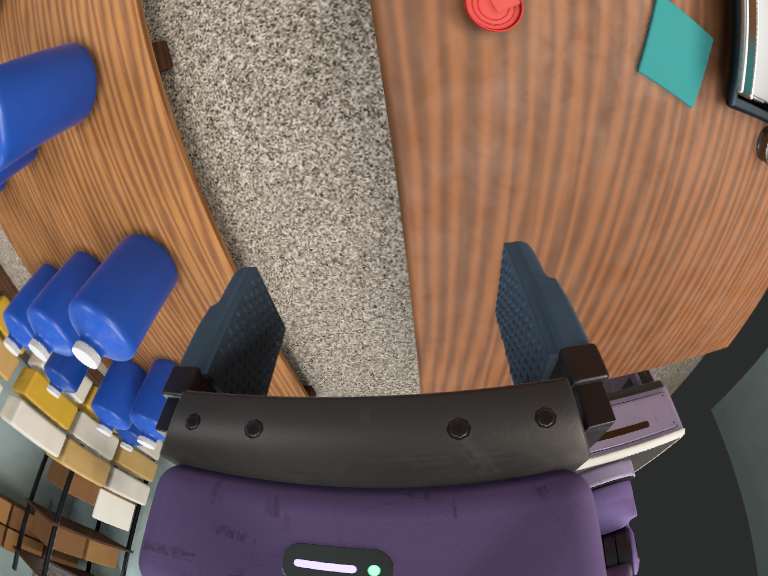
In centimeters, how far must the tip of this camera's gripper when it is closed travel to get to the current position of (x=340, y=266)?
127.0

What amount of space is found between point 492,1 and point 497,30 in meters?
0.025

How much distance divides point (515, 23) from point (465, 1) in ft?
0.137

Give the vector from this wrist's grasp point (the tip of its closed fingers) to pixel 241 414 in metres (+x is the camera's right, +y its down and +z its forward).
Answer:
(-0.031, 0.028, -0.065)

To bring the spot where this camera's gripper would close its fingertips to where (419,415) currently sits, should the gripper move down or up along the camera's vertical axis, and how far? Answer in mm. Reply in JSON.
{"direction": "down", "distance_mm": 24}

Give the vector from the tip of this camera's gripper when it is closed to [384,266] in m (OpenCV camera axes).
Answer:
(0.003, -0.091, 1.247)

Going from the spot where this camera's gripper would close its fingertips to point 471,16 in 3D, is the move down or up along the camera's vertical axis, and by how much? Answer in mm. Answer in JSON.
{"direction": "up", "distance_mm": 202}

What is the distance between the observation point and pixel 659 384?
1.777ft

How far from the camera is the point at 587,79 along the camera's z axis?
0.210m

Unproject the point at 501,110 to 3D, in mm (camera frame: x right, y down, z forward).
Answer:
(101, -153, 242)

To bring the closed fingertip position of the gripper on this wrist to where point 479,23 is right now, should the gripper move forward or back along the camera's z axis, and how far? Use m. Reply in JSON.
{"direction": "forward", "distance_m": 0.053}

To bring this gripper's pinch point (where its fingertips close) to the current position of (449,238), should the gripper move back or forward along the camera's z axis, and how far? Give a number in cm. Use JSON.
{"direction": "forward", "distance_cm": 20.3}

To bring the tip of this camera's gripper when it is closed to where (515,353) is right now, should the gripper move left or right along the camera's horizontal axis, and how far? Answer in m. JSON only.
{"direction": "right", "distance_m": 0.047}

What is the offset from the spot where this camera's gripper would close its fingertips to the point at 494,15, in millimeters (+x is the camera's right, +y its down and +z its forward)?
(85, -208, 47)

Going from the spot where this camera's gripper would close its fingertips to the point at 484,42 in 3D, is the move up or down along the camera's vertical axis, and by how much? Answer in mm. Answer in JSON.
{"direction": "up", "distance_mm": 198}

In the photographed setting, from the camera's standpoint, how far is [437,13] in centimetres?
19.0

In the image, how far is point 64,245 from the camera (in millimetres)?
1097

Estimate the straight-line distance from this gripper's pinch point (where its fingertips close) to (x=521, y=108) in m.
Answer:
0.225

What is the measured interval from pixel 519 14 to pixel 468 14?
0.135ft

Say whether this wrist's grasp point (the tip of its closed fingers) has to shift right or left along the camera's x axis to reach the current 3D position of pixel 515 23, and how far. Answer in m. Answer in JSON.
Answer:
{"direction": "right", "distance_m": 0.101}
